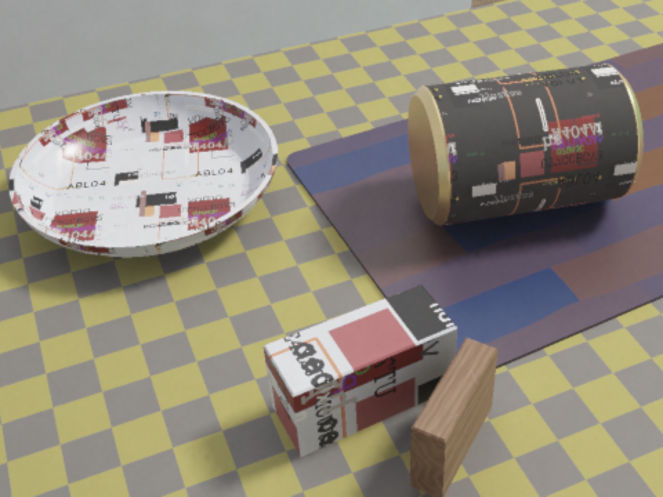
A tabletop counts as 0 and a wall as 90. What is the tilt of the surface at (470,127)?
35 deg
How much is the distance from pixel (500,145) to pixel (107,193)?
22.4 centimeters
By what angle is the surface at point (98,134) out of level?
43 deg
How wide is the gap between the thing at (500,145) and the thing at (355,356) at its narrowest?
6.5 centimeters
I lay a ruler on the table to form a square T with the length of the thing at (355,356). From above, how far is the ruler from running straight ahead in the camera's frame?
26 deg
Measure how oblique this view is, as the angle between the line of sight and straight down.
48 deg
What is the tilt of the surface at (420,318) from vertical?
90 deg
